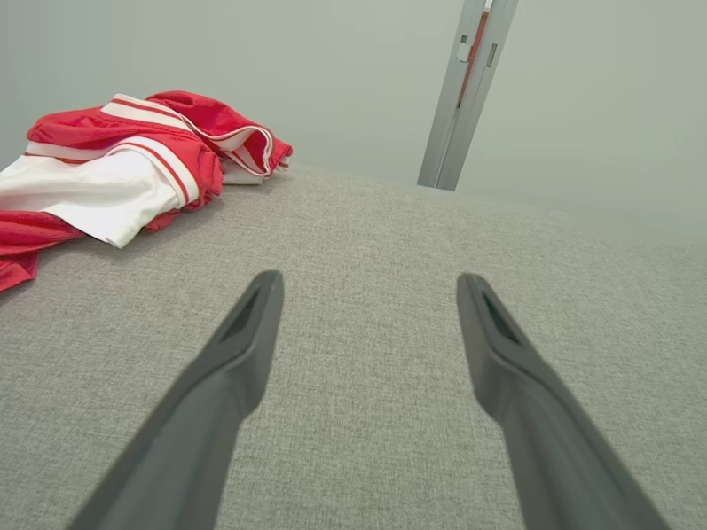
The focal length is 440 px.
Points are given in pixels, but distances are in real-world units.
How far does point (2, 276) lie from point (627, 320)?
407 mm

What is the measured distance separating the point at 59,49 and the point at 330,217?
2.168ft

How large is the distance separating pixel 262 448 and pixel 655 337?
278mm

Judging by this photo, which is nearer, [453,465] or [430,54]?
[453,465]

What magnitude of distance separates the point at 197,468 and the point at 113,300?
0.223 metres

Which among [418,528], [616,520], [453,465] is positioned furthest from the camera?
[453,465]

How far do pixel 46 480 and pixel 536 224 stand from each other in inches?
16.96

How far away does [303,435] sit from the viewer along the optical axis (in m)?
0.204

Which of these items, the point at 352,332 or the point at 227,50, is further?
the point at 227,50

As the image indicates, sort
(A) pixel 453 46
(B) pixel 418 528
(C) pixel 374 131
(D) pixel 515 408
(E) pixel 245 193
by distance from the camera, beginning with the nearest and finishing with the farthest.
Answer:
1. (D) pixel 515 408
2. (B) pixel 418 528
3. (E) pixel 245 193
4. (A) pixel 453 46
5. (C) pixel 374 131

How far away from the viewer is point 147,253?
0.293m

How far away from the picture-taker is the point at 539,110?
2.397ft

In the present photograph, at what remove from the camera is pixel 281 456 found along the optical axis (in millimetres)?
195

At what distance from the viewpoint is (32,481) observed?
17.1cm

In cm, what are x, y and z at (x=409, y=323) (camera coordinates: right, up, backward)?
(3.5, -3.7, -27.3)

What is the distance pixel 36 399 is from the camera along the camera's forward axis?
7.80 inches

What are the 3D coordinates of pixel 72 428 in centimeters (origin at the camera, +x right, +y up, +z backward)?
(-12.5, -7.3, -19.0)

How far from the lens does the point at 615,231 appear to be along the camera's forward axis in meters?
0.465

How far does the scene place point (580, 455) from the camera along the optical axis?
6.3 centimetres

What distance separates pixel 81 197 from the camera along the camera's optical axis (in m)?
0.281

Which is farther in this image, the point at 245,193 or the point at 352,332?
the point at 245,193

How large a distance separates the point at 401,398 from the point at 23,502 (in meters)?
0.169

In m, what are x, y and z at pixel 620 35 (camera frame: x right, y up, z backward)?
(0.417, 0.359, -0.661)
